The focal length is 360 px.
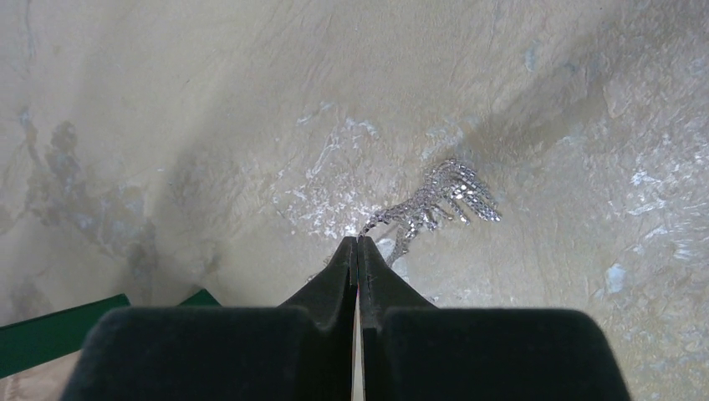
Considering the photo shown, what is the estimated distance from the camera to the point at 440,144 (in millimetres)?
195

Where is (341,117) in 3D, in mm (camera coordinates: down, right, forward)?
(-52, -11, 211)

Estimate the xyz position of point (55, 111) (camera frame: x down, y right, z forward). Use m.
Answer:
(-0.080, -0.256, 0.301)

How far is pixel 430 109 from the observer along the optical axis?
0.628 feet

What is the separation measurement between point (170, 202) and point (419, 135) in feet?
0.661

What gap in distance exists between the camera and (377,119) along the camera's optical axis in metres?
0.203

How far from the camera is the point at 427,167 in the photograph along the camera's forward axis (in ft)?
0.658

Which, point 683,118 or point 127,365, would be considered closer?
point 127,365

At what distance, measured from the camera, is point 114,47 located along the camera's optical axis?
0.258m

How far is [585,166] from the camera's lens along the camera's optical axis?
17.2 centimetres

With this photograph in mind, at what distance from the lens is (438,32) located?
18.0 centimetres

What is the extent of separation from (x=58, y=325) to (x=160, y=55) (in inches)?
7.19

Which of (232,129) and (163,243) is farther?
(163,243)

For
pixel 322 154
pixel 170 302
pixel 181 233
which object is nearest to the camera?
pixel 322 154

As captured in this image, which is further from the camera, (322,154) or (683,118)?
(322,154)

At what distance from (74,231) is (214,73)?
23.1 centimetres

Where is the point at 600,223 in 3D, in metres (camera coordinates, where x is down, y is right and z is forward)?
(0.008, 0.118, 0.177)

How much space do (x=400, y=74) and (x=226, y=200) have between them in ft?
0.494

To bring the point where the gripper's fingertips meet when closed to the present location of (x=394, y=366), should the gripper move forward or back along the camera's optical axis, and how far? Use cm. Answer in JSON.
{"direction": "back", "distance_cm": 11.8}

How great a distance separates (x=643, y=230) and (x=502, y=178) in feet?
0.225

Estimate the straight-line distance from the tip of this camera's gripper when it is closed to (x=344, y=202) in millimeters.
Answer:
78

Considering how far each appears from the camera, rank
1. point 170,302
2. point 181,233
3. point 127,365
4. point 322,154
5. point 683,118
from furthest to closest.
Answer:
point 170,302 → point 181,233 → point 322,154 → point 683,118 → point 127,365

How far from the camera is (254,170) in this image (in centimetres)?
24.3

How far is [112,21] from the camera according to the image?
0.252 m

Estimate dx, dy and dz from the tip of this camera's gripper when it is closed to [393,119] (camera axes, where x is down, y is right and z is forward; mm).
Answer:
(-63, 19, 50)

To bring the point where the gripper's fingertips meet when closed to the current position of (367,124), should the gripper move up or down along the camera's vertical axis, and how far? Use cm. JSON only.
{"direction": "up", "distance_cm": 6.1}

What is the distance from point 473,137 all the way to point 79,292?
408 millimetres
